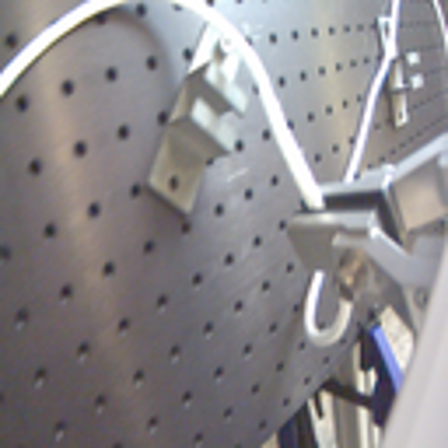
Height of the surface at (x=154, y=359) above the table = 0.0 inches
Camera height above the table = 7.3 inches
